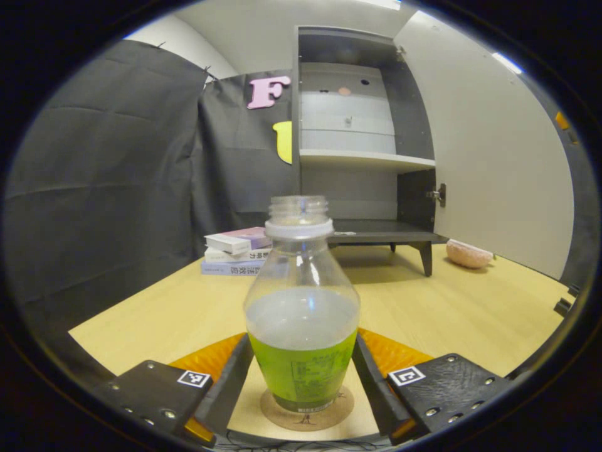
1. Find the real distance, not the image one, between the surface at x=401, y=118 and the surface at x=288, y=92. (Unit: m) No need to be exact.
around 0.89 meters
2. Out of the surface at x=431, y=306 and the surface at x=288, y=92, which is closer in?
the surface at x=431, y=306
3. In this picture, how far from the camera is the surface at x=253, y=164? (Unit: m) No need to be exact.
around 1.05 meters
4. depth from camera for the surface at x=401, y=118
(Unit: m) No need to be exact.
around 0.58 meters
